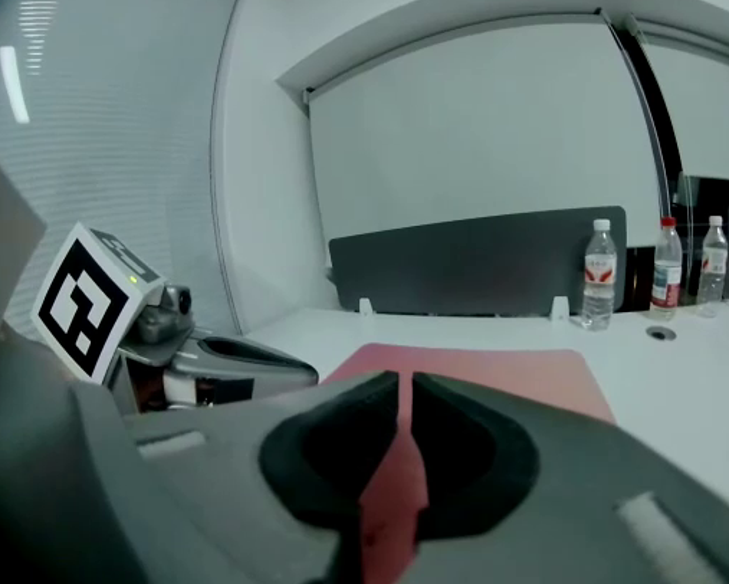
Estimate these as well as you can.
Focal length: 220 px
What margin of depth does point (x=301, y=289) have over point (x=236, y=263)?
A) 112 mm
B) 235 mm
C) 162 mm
B
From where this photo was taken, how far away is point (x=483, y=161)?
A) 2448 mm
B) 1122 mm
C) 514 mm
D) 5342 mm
C
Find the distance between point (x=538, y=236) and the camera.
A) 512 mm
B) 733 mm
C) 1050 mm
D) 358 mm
D
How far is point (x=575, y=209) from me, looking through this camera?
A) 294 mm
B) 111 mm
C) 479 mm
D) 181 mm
A
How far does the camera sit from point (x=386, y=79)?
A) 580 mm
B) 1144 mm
A
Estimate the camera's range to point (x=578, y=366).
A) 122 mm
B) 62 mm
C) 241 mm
C
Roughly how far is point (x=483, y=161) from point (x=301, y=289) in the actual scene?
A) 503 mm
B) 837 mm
B
